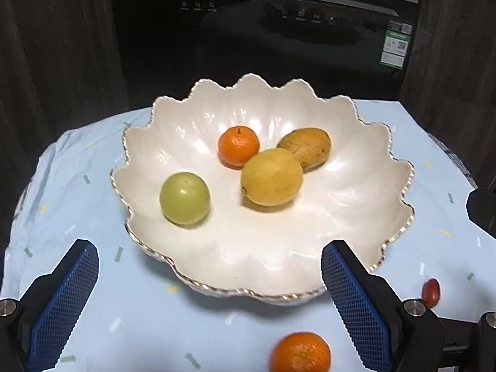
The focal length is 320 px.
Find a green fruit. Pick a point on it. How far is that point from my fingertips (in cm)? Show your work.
Where the fingertips would meet: pixel (209, 240), depth ≈ 13.1 cm
Green fruit: pixel (184, 198), depth ≈ 27.6 cm
Forward = object depth - fingertip depth = 27.6 - 13.1 = 14.5 cm
Right of the fingertips ≈ -2.2 cm
Down from the fingertips ≈ 0.1 cm
Total distance = sqrt(forward^2 + right^2 + down^2) = sqrt(14.5^2 + (-2.2)^2 + 0.1^2) = 14.7 cm
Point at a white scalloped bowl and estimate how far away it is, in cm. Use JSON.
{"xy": [363, 230], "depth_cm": 26.8}
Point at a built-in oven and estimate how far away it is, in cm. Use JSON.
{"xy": [265, 35], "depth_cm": 53.5}
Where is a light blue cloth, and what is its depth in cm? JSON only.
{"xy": [90, 179], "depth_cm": 35.3}
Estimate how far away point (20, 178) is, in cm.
52.5
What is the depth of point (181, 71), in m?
0.653
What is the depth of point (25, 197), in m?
0.327
